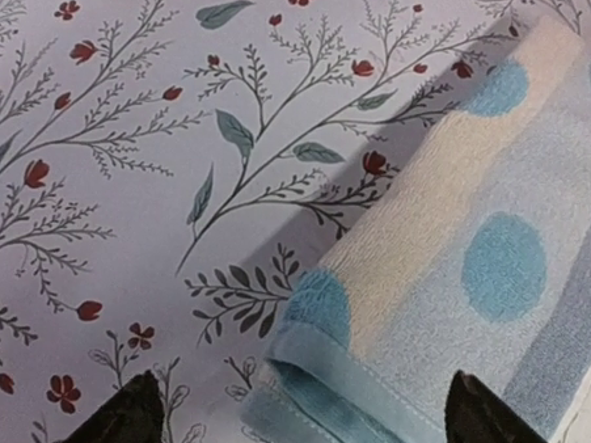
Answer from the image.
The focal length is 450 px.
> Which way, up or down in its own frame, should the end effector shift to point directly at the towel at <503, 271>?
Shift down.
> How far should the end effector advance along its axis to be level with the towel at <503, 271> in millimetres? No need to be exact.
Still 71 mm.
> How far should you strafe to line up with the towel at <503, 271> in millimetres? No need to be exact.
Roughly 81 mm to the right.
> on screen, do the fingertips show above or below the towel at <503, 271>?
In the frame, the fingertips are below the towel at <503, 271>.
